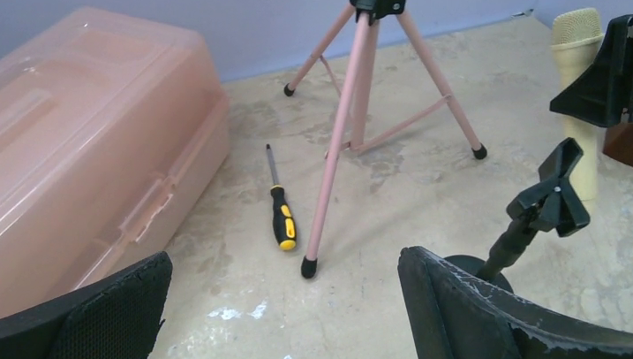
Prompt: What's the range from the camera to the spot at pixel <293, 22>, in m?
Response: The camera is 0.729 m from the spot at pixel <293, 22>.

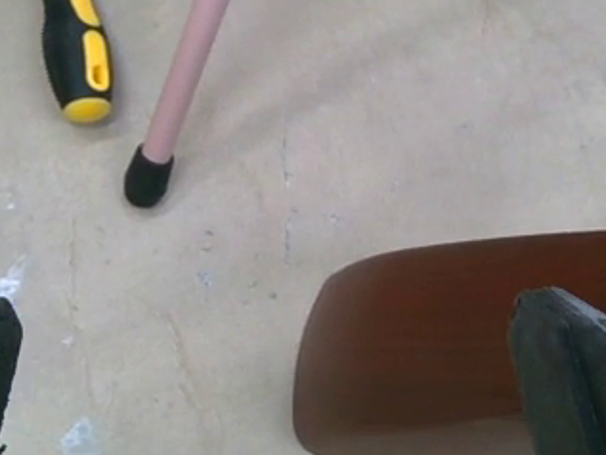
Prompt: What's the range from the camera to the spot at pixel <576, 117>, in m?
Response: The camera is 0.455 m from the spot at pixel <576, 117>.

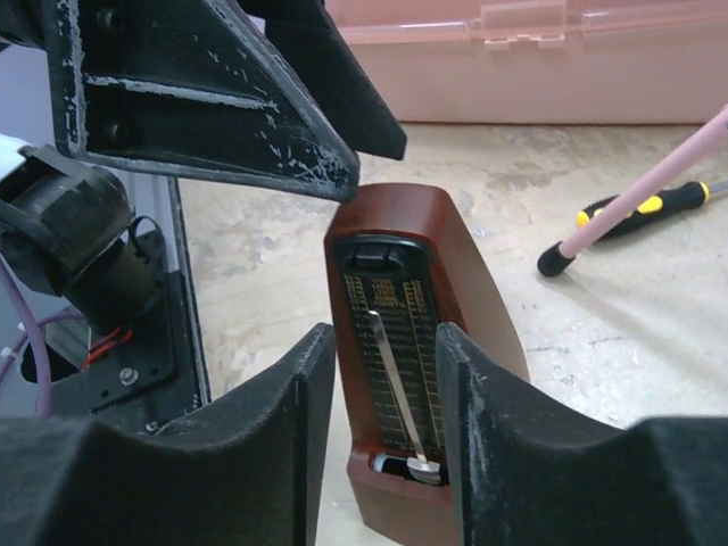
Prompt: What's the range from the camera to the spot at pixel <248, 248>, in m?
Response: The camera is 0.485 m from the spot at pixel <248, 248>.

